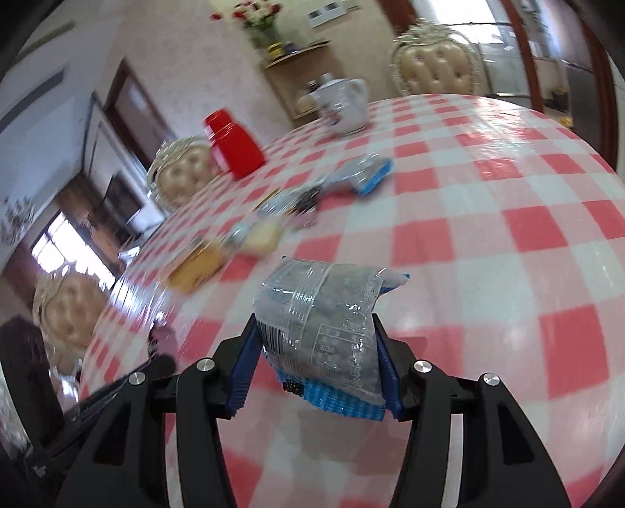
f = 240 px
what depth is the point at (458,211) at 7.9 inches
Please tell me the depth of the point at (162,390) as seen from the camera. 2.5 inches
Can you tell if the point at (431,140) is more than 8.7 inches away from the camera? Yes
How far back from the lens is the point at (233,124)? 24.8 inches
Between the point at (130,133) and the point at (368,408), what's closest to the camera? The point at (368,408)
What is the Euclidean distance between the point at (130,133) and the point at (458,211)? 122.2 inches
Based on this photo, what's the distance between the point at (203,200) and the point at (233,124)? 11.4 inches
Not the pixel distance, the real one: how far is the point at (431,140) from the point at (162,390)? 17.6 inches
